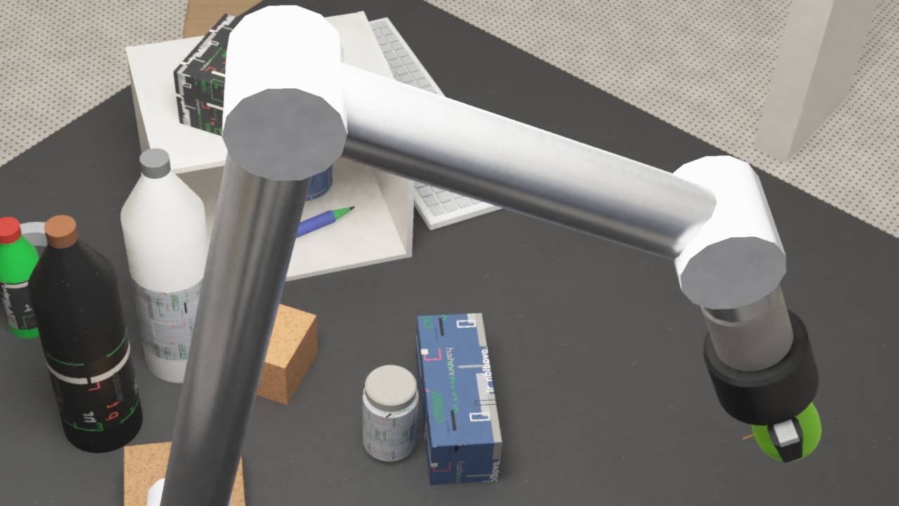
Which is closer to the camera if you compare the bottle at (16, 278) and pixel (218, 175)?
the bottle at (16, 278)
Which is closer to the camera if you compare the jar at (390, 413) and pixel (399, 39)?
the jar at (390, 413)
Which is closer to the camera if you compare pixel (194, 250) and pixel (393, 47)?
pixel (194, 250)
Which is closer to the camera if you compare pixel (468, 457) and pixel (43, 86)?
pixel (468, 457)
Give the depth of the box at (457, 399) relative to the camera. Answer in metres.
1.50 m
